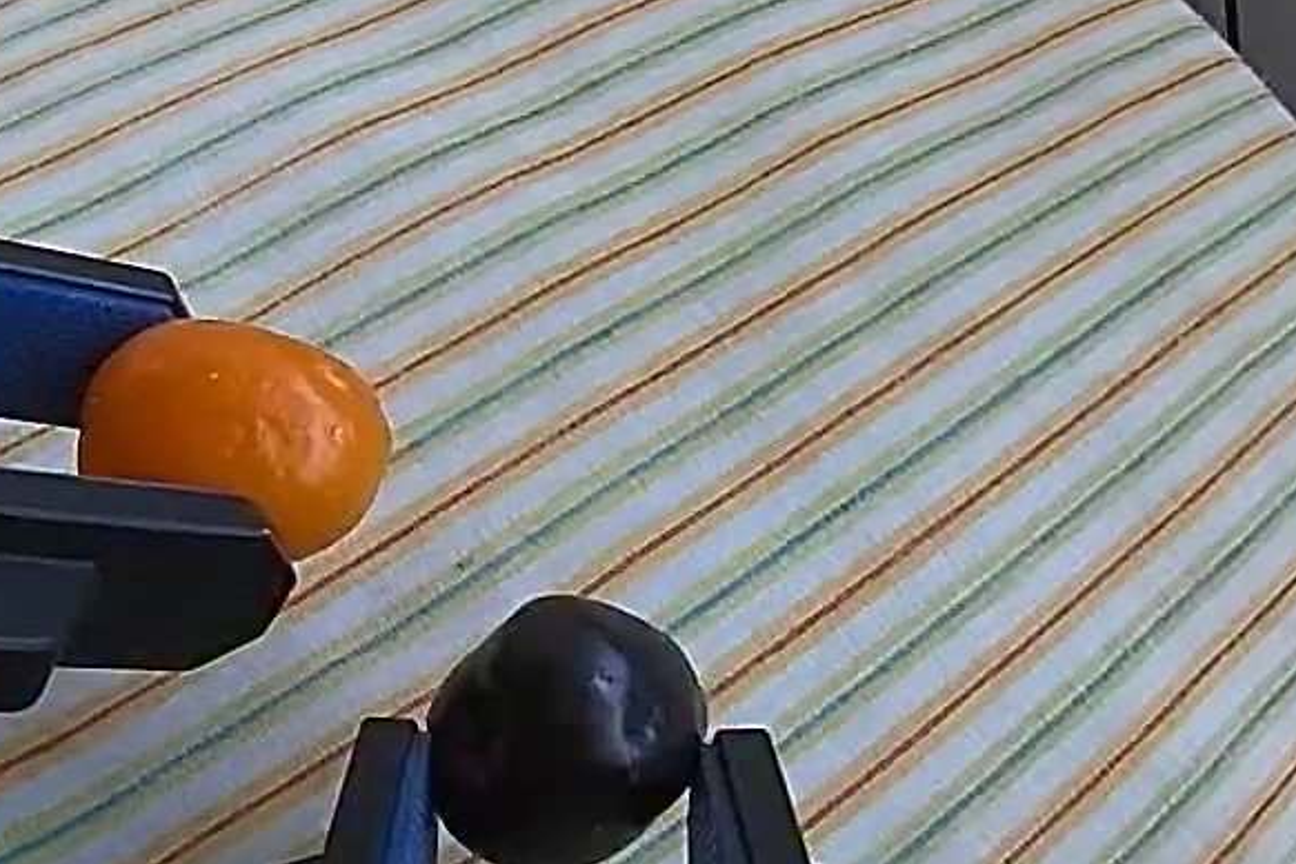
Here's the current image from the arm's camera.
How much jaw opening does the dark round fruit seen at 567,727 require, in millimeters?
26 mm.
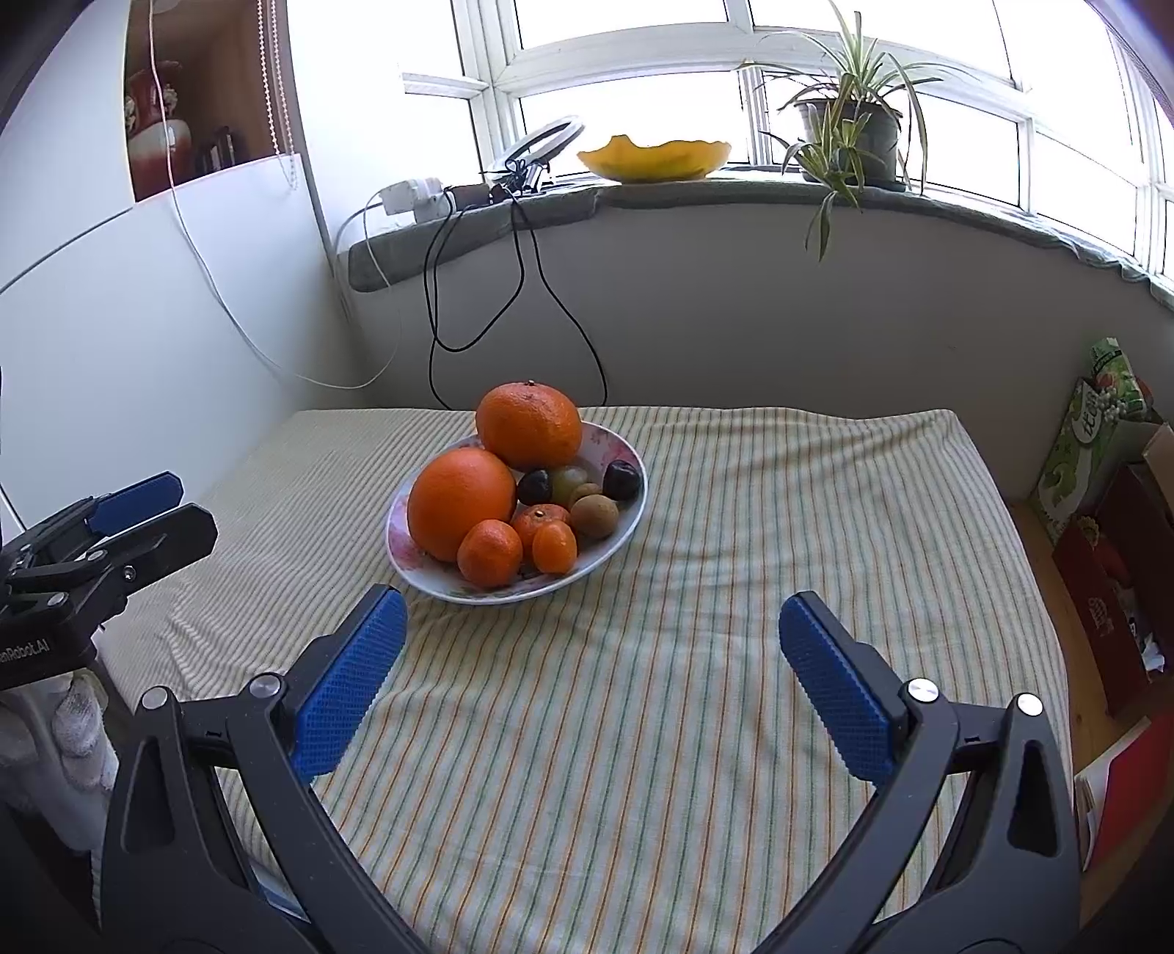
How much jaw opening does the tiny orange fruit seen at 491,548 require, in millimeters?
34 mm.
